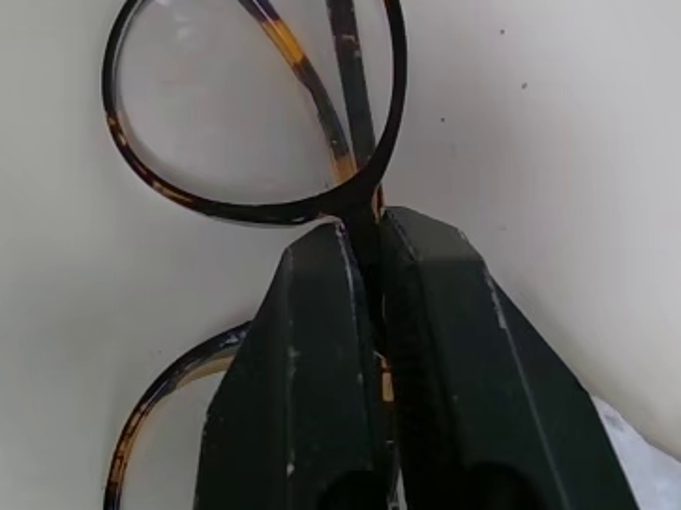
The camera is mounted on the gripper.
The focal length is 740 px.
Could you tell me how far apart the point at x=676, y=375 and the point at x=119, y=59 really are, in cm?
~12.0 cm.
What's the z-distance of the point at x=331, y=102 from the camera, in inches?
~5.0 in.
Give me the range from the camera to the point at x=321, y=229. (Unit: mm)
~94 mm.
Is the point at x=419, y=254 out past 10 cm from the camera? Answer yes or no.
No.
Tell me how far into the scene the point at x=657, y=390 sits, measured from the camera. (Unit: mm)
~147 mm.
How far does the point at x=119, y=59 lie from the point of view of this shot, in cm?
~11.8 cm.
